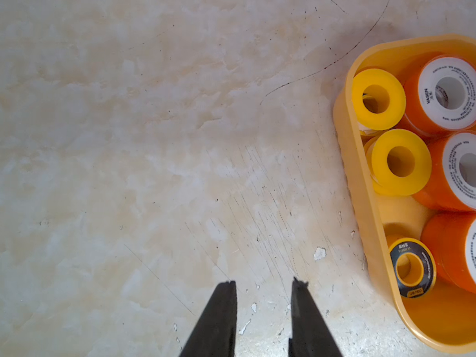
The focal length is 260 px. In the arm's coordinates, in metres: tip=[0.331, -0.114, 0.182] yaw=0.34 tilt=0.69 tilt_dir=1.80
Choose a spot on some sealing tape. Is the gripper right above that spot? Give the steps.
Sealing tape: pixel (465, 185)
Spot straight below the gripper: (241, 244)
Error right in the picture ≈ 0.194 m
Error up in the picture ≈ 0.049 m
Picture right, in the arm's axes = (cos(yaw), sin(yaw)) = (cos(0.34), sin(0.34)) = (0.943, 0.333)
Picture up, in the arm's axes = (-sin(yaw), cos(yaw)) = (-0.333, 0.943)
Move = error right × picture right + error up × picture up = 0.194 × (0.943, 0.333) + 0.049 × (-0.333, 0.943) = (0.167, 0.111) m
Target = tip + move = (0.331, -0.114) + (0.167, 0.111) = (0.498, -0.003) m
Length of the move = √(0.167² + 0.111²) = 0.201 m
Lined up (within 0.02 m)? 0.201 ≥ 0.02, so no
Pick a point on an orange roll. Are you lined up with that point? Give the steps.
Orange roll: pixel (470, 241)
Spot straight below the gripper: (241, 244)
Error right in the picture ≈ 0.194 m
Error up in the picture ≈ 0.005 m
Picture right, in the arm's axes = (cos(yaw), sin(yaw)) = (cos(0.34), sin(0.34)) = (0.943, 0.333)
Picture up, in the arm's axes = (-sin(yaw), cos(yaw)) = (-0.333, 0.943)
Move = error right × picture right + error up × picture up = 0.194 × (0.943, 0.333) + 0.005 × (-0.333, 0.943) = (0.181, 0.069) m
Target = tip + move = (0.331, -0.114) + (0.181, 0.069) = (0.512, -0.045) m
Length of the move = √(0.181² + 0.069²) = 0.194 m
Lined up (within 0.02 m)? 0.194 ≥ 0.02, so no
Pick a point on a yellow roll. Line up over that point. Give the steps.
Yellow roll: pixel (378, 97)
Spot straight below the gripper: (241, 244)
Error right in the picture ≈ 0.134 m
Error up in the picture ≈ 0.133 m
Picture right, in the arm's axes = (cos(yaw), sin(yaw)) = (cos(0.34), sin(0.34)) = (0.943, 0.333)
Picture up, in the arm's axes = (-sin(yaw), cos(yaw)) = (-0.333, 0.943)
Move = error right × picture right + error up × picture up = 0.134 × (0.943, 0.333) + 0.133 × (-0.333, 0.943) = (0.082, 0.170) m
Target = tip + move = (0.331, -0.114) + (0.082, 0.170) = (0.413, 0.056) m
Length of the move = √(0.082² + 0.170²) = 0.189 m
Lined up to begin with (within 0.02 m)? 0.189 ≥ 0.02, so no
